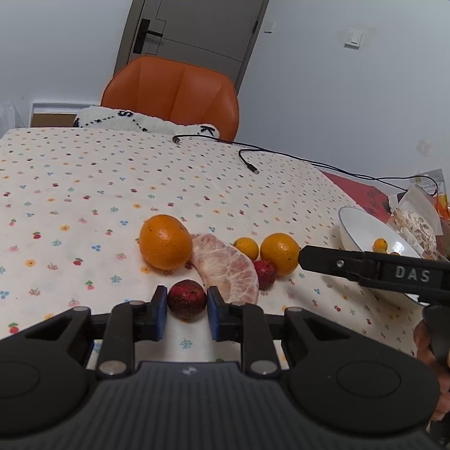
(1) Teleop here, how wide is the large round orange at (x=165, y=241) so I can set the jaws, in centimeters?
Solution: Roughly 3.9 cm.
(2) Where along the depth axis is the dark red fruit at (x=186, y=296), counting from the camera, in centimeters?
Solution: The depth is 14.7 cm.
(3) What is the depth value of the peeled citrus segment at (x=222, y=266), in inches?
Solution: It's 7.2 in away.
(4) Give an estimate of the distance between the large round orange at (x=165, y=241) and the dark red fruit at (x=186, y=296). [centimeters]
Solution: It comes to 4.7 cm.
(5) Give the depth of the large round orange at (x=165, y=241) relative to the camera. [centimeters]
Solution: It's 17.9 cm away.
